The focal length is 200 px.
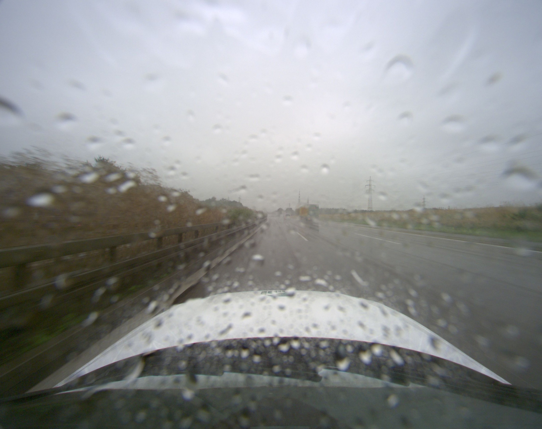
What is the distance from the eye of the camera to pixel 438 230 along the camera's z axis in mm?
17665

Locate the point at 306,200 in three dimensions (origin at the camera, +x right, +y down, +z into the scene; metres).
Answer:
(7.03, -2.78, 45.63)

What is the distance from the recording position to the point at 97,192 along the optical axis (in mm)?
3343

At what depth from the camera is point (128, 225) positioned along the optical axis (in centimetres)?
428

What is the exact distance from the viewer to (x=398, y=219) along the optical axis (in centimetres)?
2871

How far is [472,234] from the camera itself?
14487 millimetres

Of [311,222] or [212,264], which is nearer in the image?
[212,264]

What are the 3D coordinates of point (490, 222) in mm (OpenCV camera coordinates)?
(17599, 779, 16569)

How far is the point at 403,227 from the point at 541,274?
1936cm

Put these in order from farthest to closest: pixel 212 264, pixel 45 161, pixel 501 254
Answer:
pixel 501 254
pixel 212 264
pixel 45 161

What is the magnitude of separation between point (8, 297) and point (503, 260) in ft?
36.1

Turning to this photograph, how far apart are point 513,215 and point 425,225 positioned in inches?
291

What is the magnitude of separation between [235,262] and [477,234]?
17381 mm

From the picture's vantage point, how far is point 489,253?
24.1 feet

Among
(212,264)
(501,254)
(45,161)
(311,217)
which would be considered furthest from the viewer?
(311,217)

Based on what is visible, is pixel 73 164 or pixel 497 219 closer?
pixel 73 164

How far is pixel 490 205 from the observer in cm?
1946

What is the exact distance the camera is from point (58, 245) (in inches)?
102

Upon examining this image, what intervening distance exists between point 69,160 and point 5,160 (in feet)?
3.00

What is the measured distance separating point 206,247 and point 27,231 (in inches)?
196

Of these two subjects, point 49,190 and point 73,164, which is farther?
point 73,164

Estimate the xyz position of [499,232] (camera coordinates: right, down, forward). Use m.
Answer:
(14.86, 1.25, 13.39)

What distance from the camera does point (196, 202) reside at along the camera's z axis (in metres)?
7.64
